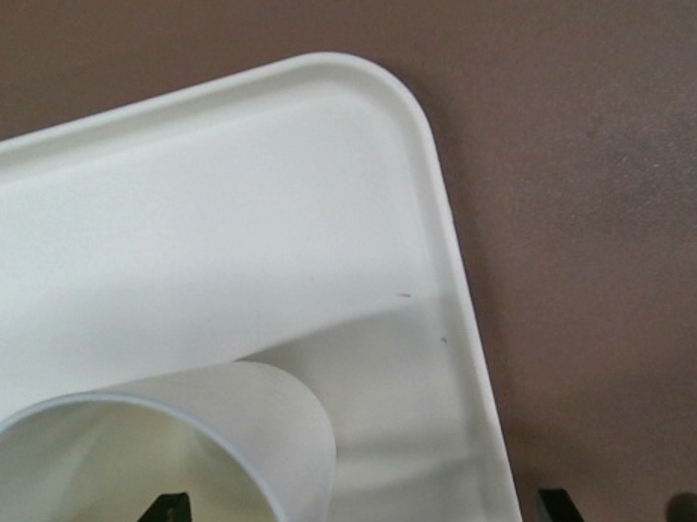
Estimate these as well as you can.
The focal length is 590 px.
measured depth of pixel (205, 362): 7.8in.
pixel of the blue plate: No blue plate in this image.
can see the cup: Yes.
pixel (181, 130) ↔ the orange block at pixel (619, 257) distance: Orange block not visible.
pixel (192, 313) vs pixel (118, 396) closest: Pixel (118, 396).
